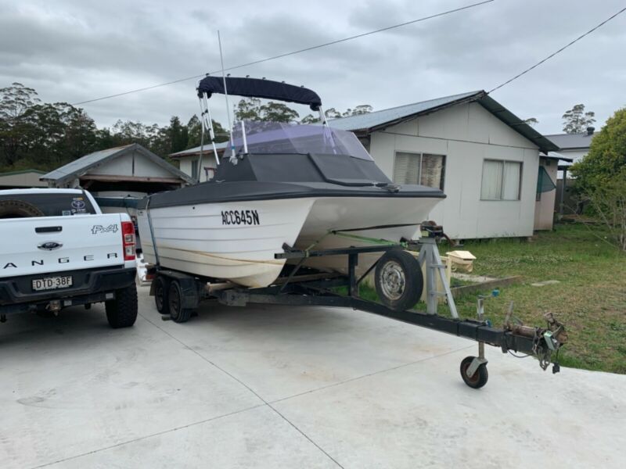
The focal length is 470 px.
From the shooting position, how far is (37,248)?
4293 mm

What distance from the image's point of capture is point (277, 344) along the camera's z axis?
4.85 metres

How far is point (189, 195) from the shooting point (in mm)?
5121

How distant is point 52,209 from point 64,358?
1.66m

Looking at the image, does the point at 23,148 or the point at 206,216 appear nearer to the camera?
the point at 206,216

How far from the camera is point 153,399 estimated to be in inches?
139

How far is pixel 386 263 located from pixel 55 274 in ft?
10.0

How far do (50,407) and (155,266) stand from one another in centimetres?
301

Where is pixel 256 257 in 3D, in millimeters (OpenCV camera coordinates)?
(-522, 213, 4316)

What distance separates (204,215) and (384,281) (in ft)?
6.56

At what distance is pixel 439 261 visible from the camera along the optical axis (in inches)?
156

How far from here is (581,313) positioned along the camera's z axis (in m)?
5.95

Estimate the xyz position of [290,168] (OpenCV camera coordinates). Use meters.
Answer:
(-0.22, -0.65, 4.64)

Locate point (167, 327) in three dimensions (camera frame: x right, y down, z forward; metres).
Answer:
(-1.68, 1.08, 5.43)

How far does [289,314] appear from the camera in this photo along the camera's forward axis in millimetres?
6043

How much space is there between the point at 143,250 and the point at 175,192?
1.87 metres

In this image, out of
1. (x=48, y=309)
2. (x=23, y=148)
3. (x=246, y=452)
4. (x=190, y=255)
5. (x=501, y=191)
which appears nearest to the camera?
(x=246, y=452)

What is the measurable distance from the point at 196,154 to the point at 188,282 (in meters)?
10.3

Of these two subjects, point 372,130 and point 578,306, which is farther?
point 372,130

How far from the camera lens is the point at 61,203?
511 cm

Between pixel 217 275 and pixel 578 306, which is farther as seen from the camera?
pixel 578 306

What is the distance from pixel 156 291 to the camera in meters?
6.13

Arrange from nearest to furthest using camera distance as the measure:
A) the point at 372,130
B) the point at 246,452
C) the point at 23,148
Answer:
the point at 246,452, the point at 372,130, the point at 23,148
